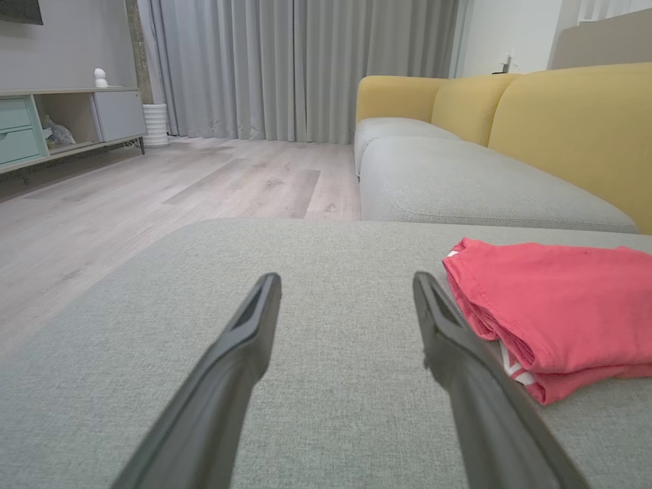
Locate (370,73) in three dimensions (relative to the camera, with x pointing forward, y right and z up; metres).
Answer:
(3.437, 0.458, 1.754)

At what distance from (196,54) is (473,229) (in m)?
3.849

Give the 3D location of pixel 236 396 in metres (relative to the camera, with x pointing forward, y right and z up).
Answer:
(0.067, -0.018, -0.031)

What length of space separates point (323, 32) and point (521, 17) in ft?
6.454

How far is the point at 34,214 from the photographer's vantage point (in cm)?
152.4

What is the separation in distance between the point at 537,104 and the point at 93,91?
2.501 metres

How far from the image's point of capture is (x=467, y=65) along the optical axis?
2.813m

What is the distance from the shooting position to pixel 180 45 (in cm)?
342.4

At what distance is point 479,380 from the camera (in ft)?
0.210

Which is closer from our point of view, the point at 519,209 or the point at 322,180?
the point at 519,209

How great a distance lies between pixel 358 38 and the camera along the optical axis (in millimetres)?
3313

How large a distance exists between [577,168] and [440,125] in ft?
5.207

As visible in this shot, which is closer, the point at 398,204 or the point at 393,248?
the point at 393,248

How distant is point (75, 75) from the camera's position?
2410 mm

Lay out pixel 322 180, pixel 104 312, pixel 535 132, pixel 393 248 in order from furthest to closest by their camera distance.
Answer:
pixel 322 180 > pixel 535 132 > pixel 393 248 > pixel 104 312

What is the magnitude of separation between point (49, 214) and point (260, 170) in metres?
1.252

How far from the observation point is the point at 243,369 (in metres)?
0.072

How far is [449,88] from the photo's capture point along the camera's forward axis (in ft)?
7.505

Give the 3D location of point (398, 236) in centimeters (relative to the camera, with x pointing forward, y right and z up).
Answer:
(43.0, 9.5, 1.0)

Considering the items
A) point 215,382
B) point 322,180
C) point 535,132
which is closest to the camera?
point 215,382

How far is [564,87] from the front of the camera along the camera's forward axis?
3.414 ft

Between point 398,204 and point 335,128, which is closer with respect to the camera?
point 398,204

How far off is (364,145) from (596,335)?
5.869 ft
